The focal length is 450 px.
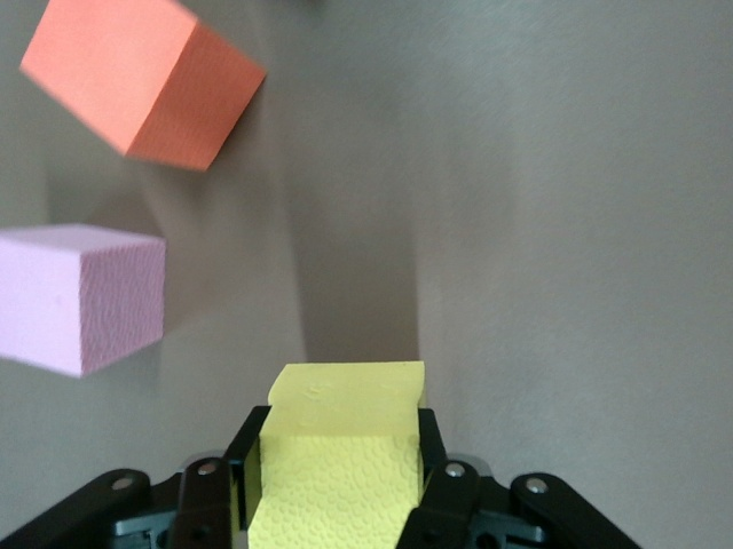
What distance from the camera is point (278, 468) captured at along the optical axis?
131 millimetres

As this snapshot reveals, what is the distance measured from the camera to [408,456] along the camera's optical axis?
0.13 meters

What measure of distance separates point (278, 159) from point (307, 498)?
0.16 m

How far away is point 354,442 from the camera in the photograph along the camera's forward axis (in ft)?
0.42

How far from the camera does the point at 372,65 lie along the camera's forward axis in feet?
0.70

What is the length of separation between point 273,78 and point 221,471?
7.38 inches

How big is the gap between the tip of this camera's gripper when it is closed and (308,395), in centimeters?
2.7

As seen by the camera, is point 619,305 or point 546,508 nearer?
point 546,508

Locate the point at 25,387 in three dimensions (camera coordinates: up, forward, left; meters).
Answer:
(-0.073, 0.296, 0.232)

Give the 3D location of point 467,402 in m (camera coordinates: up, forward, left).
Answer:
(-0.064, 0.231, -0.051)

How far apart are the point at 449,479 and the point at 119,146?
17.5cm

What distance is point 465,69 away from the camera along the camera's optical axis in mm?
204

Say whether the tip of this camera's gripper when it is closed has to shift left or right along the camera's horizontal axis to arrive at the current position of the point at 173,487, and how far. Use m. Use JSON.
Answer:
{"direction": "left", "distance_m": 0.041}

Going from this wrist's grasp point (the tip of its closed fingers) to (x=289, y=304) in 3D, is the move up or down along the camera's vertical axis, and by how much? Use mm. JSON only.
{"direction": "up", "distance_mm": 48}

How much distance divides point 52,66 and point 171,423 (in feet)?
0.66

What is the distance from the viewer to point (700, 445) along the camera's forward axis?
211mm

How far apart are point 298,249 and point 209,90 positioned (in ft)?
0.28

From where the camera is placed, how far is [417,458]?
129mm

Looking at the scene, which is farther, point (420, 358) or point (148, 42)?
point (420, 358)

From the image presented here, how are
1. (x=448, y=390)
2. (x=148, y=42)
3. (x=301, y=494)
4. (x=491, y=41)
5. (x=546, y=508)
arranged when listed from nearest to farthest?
(x=546, y=508)
(x=301, y=494)
(x=148, y=42)
(x=491, y=41)
(x=448, y=390)

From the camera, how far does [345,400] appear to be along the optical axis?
15.0 centimetres

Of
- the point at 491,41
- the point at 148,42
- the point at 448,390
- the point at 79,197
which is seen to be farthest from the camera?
the point at 79,197

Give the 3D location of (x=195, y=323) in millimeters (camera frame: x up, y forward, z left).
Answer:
(-26, 258, 102)

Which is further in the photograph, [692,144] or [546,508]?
[692,144]

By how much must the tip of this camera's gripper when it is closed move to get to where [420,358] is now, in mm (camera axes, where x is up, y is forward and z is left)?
(21, 68, -37)

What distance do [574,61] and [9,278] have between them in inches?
10.86

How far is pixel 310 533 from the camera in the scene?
0.13m
